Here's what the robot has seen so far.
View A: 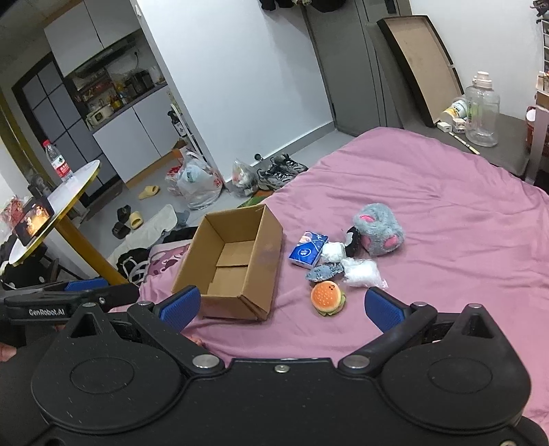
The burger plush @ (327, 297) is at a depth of 38.6 centimeters.
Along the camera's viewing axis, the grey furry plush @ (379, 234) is 40.1 centimeters out.
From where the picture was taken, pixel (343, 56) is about 126.4 centimeters away.
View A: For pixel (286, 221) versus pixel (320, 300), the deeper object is pixel (286, 221).
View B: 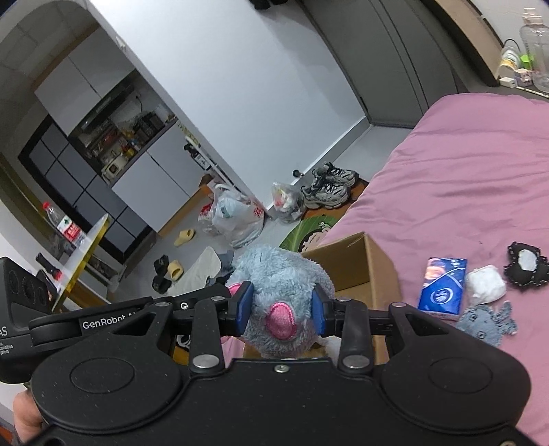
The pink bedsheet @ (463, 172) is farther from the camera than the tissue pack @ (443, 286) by 8.9 centimeters.
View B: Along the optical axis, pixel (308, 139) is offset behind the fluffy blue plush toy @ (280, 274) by 126.3 centimeters.
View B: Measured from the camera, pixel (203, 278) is 143.0 centimeters away.
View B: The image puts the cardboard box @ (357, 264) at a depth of 30.0 centimeters.
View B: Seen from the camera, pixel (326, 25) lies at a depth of 110.4 centimeters.
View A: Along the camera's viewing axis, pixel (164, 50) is 99.6 centimeters out.
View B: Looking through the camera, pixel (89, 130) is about 193.8 centimeters away.
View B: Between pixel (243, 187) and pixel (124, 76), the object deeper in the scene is pixel (124, 76).
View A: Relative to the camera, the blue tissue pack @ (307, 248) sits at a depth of 48.2 centimeters.
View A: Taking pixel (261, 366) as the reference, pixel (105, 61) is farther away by 169.3 centimeters.
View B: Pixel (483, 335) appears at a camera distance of 17.3 centimeters.
